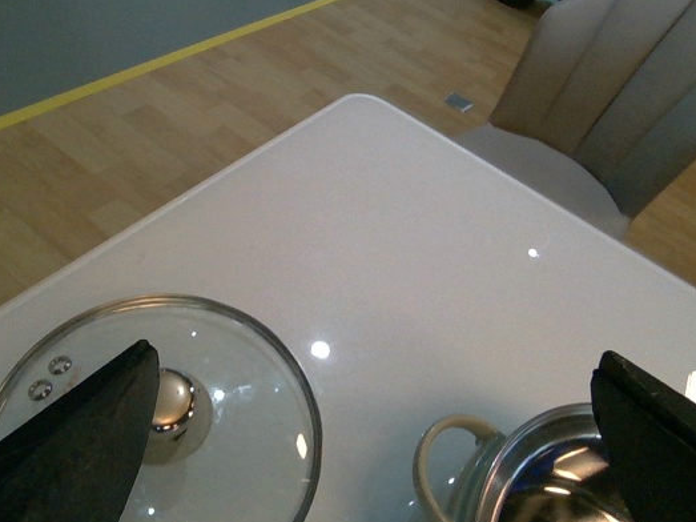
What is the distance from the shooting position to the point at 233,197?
1.918 ft

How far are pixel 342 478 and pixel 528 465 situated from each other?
0.153 metres

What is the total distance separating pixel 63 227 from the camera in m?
1.399

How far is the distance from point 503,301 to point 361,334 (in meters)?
0.179

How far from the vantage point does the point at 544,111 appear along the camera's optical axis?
1.336 metres

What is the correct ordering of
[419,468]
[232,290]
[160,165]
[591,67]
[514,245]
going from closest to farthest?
[419,468] < [232,290] < [514,245] < [591,67] < [160,165]

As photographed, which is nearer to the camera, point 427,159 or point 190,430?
point 190,430

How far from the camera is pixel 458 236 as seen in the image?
64.4cm

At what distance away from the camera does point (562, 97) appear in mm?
1303

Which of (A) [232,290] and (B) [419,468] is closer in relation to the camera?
(B) [419,468]

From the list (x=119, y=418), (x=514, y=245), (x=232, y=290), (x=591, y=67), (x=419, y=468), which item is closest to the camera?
(x=119, y=418)

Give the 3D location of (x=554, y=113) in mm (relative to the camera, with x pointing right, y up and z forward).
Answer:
(514, 367, 1336)

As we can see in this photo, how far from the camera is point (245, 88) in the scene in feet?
6.776

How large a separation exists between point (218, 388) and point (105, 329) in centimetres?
10.8

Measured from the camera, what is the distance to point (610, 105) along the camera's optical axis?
4.212 ft

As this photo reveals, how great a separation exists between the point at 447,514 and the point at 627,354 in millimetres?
379

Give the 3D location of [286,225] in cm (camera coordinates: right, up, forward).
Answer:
(-6.7, 3.9, 57.9)

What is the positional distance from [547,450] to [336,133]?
0.513 metres

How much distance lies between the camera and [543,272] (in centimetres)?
63.9

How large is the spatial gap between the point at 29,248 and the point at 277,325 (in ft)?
3.720

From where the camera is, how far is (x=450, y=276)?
1.948 ft

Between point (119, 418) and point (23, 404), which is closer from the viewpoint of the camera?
point (119, 418)

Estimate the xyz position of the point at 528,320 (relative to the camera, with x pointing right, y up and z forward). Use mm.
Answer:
(194, -63, 579)
